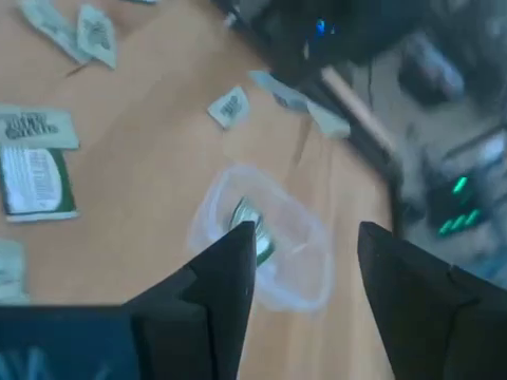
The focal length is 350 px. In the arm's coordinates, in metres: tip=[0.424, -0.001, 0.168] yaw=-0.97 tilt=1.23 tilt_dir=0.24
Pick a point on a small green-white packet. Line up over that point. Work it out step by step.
Small green-white packet: pixel (37, 195)
Going straight down, the gripper lands at: (81, 358)
Offset right in the picture ≈ -0.063 m
Offset up in the picture ≈ 0.085 m
Picture right, in the arm's axes = (cos(yaw), sin(yaw)) = (cos(-0.97), sin(-0.97)) = (0.565, -0.825)
Picture up, in the arm's axes = (-sin(yaw), cos(yaw)) = (0.825, 0.565)
Move = offset right × picture right + offset up × picture up = -0.063 × (0.565, -0.825) + 0.085 × (0.825, 0.565) = (0.035, 0.100) m
Target = tip + move = (0.424, -0.001) + (0.035, 0.100) = (0.459, 0.099) m
Distance to move = √(0.035² + 0.100²) = 0.106 m
Lined up to begin with (within 0.02 m)? 0.106 ≥ 0.02, so no
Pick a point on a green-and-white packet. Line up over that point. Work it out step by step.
Green-and-white packet: pixel (96, 36)
Going straight down, the gripper lands at: (81, 358)
Offset right in the picture ≈ -0.090 m (measured parallel to the ground, though from here the point appears right of the landing spot)
Offset up in the picture ≈ 0.253 m
Picture right, in the arm's axes = (cos(yaw), sin(yaw)) = (cos(-0.97), sin(-0.97)) = (0.565, -0.825)
Picture up, in the arm's axes = (-sin(yaw), cos(yaw)) = (0.825, 0.565)
Move = offset right × picture right + offset up × picture up = -0.090 × (0.565, -0.825) + 0.253 × (0.825, 0.565) = (0.158, 0.217) m
Target = tip + move = (0.424, -0.001) + (0.158, 0.217) = (0.582, 0.216) m
Distance to move = √(0.158² + 0.217²) = 0.268 m
Lined up to begin with (within 0.02 m)? 0.268 ≥ 0.02, so no
